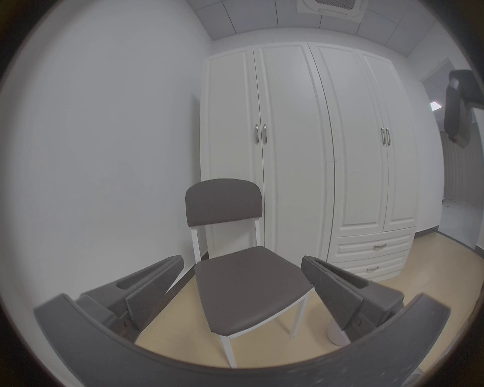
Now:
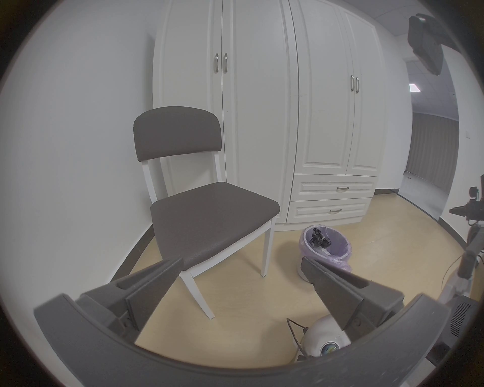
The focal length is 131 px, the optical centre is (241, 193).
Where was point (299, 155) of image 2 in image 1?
[336, 218]
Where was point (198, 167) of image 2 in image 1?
[239, 229]
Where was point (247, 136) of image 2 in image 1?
[285, 203]
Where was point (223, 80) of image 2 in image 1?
[263, 150]
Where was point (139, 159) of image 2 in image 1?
[189, 225]
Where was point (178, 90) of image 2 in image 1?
[222, 158]
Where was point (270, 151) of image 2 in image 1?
[307, 217]
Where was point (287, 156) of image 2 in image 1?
[324, 221]
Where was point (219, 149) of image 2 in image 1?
[260, 216]
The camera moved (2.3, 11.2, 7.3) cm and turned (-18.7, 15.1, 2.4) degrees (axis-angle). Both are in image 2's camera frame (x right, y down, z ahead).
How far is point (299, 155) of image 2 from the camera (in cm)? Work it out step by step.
In image 1: (336, 218)
Lens distortion: too large to triangulate
Depth: about 69.3 cm
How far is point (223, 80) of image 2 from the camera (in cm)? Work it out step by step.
In image 1: (263, 150)
Lens distortion: too large to triangulate
Depth: about 52.1 cm
